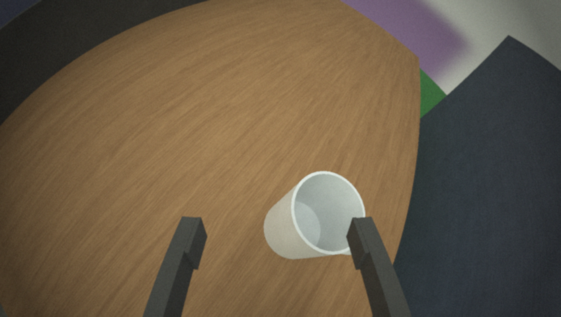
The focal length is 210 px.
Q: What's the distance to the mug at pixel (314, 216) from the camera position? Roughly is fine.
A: 316 mm
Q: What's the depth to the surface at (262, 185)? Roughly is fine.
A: 317 mm
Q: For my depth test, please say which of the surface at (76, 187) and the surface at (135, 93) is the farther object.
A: the surface at (135, 93)
